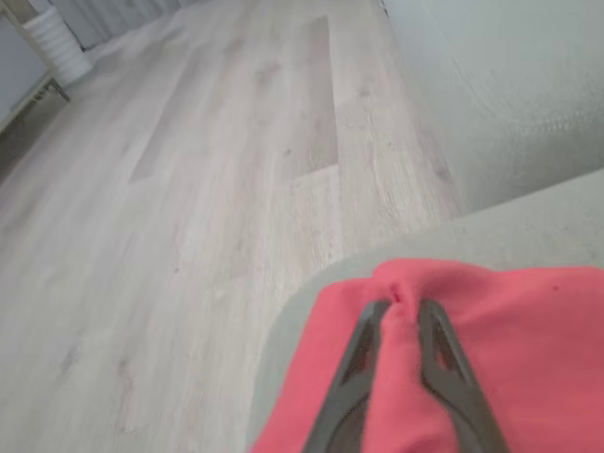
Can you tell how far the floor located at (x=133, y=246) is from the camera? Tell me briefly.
The floor located at (x=133, y=246) sits about 1.33 m away.
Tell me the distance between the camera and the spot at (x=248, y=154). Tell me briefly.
Around 1.44 m.
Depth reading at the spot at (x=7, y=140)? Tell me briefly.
2.72 m from the camera.
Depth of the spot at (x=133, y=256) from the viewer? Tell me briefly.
Its depth is about 1.29 m.
